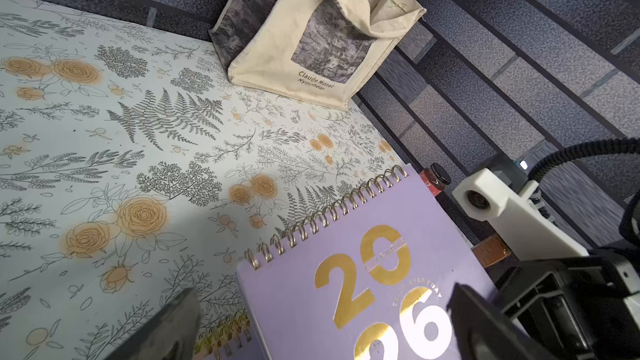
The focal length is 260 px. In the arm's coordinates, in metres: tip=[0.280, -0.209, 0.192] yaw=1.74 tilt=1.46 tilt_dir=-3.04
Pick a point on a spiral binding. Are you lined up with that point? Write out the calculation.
Spiral binding: at (384, 178)
Spot straight below the gripper: below the image
Error right in the image ≈ 0.058 m
Error up in the image ≈ 0.104 m
Image right, in the arm's axes = (cos(yaw), sin(yaw)) = (cos(1.74), sin(1.74)) = (-0.168, 0.986)
Image up, in the arm's axes = (-sin(yaw), cos(yaw)) = (-0.986, -0.168)
Move = error right * image right + error up * image up = 0.058 * (-0.168, 0.986) + 0.104 * (-0.986, -0.168) = (-0.112, 0.040) m
New position = tip + move = (0.280, -0.209) + (-0.112, 0.040) = (0.168, -0.169) m
Distance to move = sqrt((-0.112)^2 + 0.040^2) = 0.119 m
Lined up (within 0.02 m)? 0.119 >= 0.02, so no
